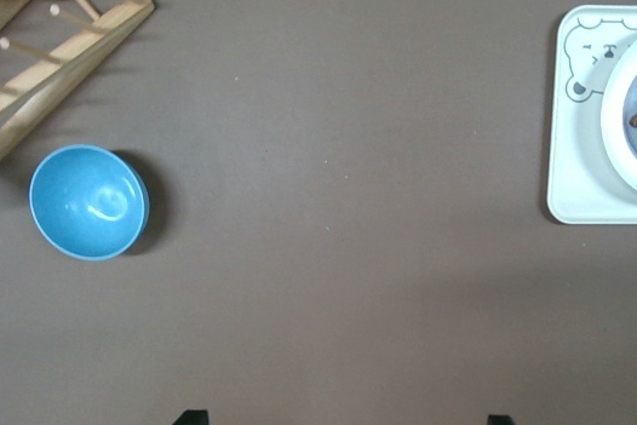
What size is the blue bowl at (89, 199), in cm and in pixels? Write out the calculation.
True size ~ 13.3 cm
Edges: (49, 240), (126, 163)
Size in pixels = sqrt((126 - 49)**2 + (240 - 163)**2) = 109 px
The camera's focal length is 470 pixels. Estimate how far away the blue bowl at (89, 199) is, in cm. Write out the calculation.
Distance = focal length * true size / size in pixels = 470 * 13.3 / 109 = 57.3 cm
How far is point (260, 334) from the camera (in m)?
0.637
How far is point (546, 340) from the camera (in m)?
0.648
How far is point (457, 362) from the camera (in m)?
0.652
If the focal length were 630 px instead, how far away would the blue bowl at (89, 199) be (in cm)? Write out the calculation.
Distance = focal length * true size / size in pixels = 630 * 13.3 / 109 = 76.9 cm
